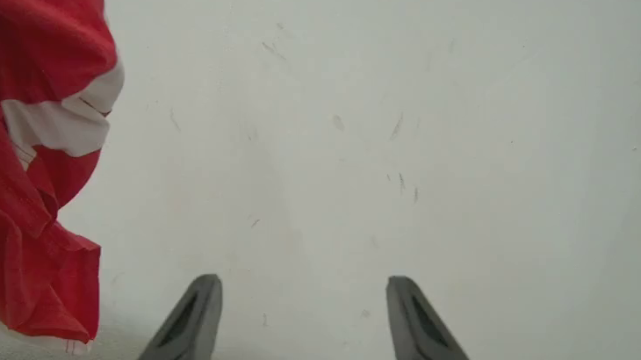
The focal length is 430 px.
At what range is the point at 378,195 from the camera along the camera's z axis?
47.7 centimetres

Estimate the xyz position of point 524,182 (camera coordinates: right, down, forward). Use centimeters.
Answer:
(20.0, 0.3, 43.3)

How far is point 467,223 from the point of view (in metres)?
0.455

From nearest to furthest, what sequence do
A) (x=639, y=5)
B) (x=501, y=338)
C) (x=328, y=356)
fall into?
(x=639, y=5) → (x=501, y=338) → (x=328, y=356)

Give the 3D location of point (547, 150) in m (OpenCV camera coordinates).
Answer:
(0.216, -0.027, 0.424)

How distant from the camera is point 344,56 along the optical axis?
0.465m

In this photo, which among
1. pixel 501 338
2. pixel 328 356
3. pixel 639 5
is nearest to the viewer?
pixel 639 5

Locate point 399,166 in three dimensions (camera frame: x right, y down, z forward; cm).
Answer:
(8.3, -1.3, 46.6)

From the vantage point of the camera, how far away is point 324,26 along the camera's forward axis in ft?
1.530

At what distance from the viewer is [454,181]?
0.452 m

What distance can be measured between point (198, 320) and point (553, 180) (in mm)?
419

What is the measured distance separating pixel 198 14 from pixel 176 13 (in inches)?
1.15

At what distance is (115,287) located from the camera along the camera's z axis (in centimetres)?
60.8

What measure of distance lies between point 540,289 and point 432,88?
9.27 inches

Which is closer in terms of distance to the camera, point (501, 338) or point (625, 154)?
point (625, 154)

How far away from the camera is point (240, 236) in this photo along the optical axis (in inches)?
21.07

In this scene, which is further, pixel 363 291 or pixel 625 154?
pixel 363 291

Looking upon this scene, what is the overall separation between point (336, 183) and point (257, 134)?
0.108 m

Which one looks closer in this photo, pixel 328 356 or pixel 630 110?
pixel 630 110

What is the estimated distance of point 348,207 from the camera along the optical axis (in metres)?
0.489

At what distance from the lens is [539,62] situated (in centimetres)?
41.5

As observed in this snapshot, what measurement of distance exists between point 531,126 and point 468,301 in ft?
0.631

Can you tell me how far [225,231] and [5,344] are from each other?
0.842ft
